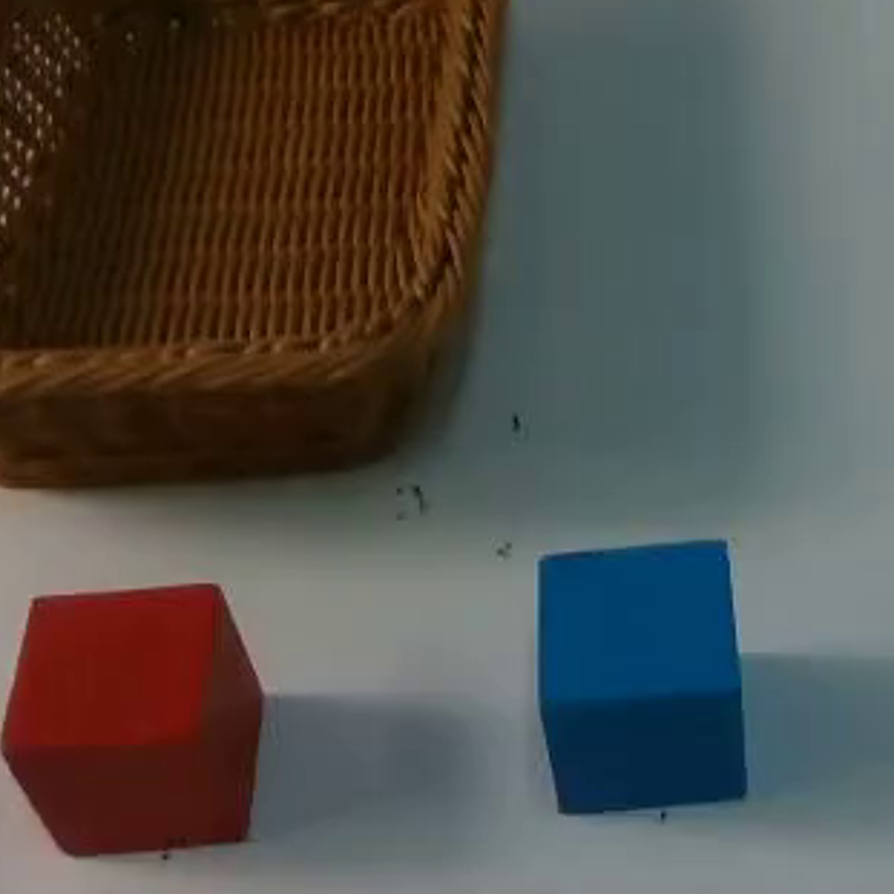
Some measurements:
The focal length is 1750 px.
Which one is deeper in the image, the basket or the red cube at (130, 728)?

the basket

Find the true width of the red cube at (130, 728). Report lengths in inches.

2.8 inches

Does the blue cube at (636, 622) stretch wider than 0.99 inches?

yes

Work out how far the red cube at (130, 728) is from the basket at (162, 240). Report lengths in inches.

10.2 inches

